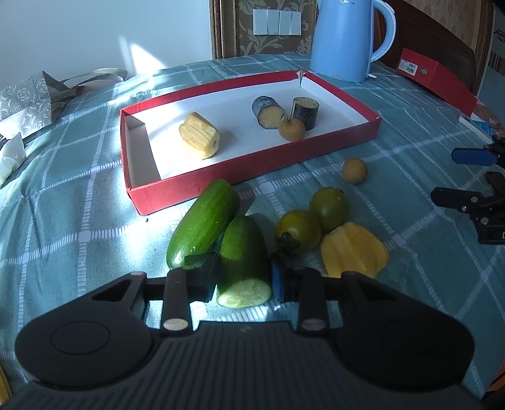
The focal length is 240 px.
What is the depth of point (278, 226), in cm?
16.9
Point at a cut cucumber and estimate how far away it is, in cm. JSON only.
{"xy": [244, 281], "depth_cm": 12.4}
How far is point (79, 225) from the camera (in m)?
0.186
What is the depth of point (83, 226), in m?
0.185
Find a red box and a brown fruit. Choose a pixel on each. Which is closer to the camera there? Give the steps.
Red box: at (426, 71), depth ≈ 45.4 cm
Brown fruit: at (292, 128), depth ≈ 25.4 cm
Depths: 25.4 < 45.4
Closer: brown fruit
